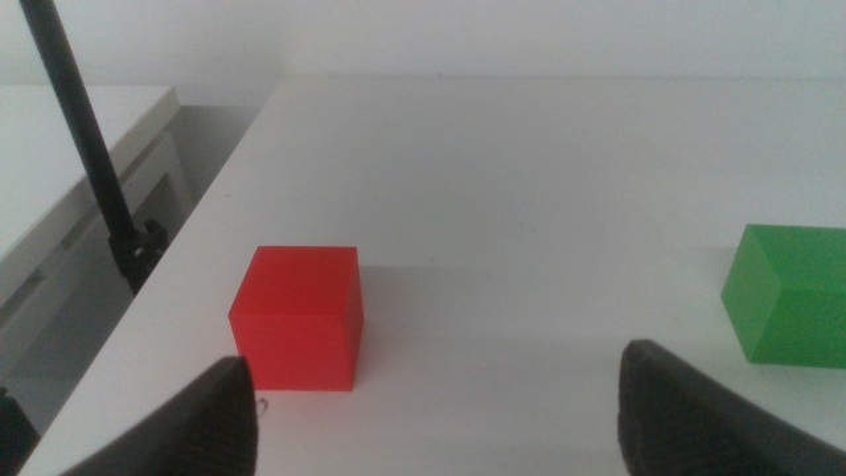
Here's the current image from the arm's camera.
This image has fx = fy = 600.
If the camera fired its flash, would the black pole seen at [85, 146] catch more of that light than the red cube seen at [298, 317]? no
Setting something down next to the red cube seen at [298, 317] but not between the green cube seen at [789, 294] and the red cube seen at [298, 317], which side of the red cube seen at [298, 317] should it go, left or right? left
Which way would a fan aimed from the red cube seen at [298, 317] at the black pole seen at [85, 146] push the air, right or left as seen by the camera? left
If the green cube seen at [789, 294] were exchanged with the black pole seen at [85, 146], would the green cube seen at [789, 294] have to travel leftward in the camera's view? yes
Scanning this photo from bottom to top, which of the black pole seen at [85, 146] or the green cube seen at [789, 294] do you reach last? the black pole
